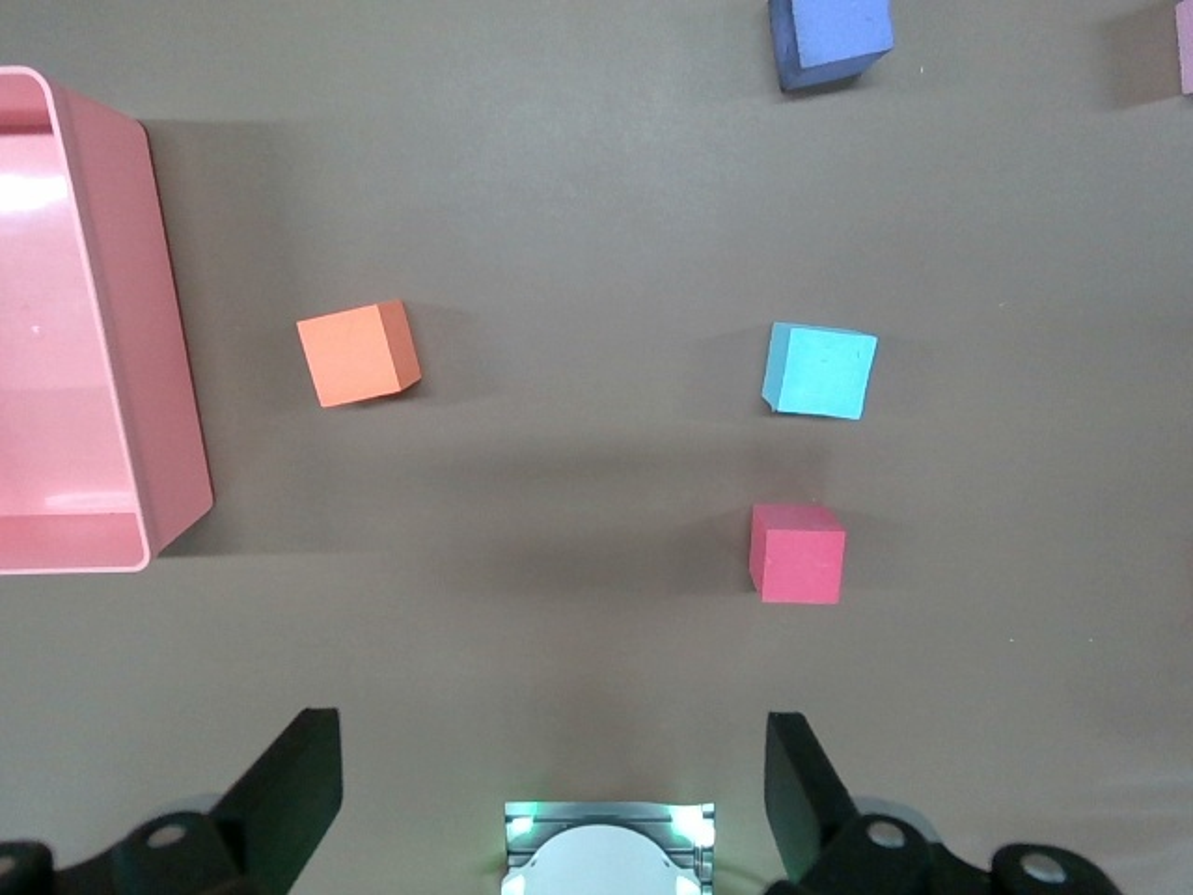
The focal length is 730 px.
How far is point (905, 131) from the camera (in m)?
0.514
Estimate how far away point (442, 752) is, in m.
0.651
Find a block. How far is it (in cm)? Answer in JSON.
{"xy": [362, 358], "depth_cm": 50.4}
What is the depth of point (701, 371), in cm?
56.1
